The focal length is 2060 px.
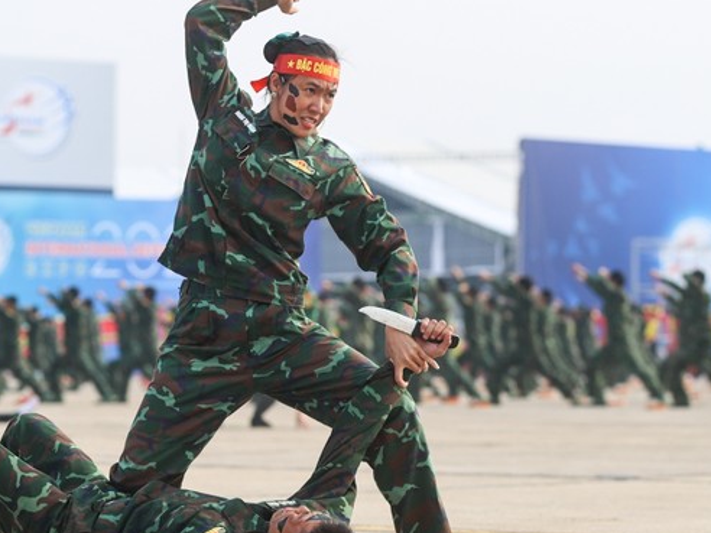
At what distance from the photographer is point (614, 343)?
28.8 meters

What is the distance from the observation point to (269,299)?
6635 mm

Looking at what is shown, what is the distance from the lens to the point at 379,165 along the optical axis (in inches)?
2712

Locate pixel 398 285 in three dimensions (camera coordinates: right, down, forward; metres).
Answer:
(0.14, 0.06, 6.66)

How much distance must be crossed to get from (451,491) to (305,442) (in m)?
6.10

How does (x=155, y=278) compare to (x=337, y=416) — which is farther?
(x=155, y=278)

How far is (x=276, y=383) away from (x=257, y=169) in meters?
0.69

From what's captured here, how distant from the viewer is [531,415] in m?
25.5

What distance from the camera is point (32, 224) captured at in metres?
53.4

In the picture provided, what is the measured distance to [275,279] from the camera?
6.67 metres

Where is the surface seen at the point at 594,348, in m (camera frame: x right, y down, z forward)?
(4.39, 1.51, 37.97)

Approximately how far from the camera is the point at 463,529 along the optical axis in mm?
8948

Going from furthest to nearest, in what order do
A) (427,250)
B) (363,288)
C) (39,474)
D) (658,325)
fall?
(427,250)
(658,325)
(363,288)
(39,474)

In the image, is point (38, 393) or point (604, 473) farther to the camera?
point (38, 393)

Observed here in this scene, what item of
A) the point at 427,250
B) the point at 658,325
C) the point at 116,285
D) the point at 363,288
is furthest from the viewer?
the point at 427,250

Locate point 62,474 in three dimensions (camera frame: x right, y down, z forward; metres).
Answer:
(-0.92, 0.65, 6.43)

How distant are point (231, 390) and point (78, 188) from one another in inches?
1928

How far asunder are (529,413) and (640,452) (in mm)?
10288

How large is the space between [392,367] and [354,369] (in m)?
0.16

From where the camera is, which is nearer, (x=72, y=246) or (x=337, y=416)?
(x=337, y=416)

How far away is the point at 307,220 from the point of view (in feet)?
22.1

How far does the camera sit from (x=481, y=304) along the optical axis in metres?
33.4

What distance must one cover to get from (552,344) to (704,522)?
21050mm
